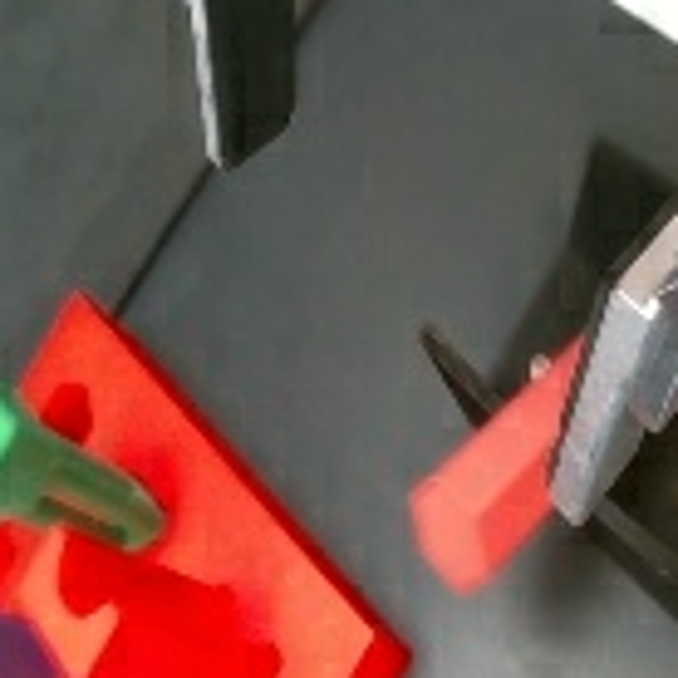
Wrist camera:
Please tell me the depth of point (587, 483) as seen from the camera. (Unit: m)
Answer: Around 0.128 m.
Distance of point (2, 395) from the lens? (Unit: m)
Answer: Around 0.285 m.
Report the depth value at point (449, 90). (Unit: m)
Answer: Around 0.424 m.
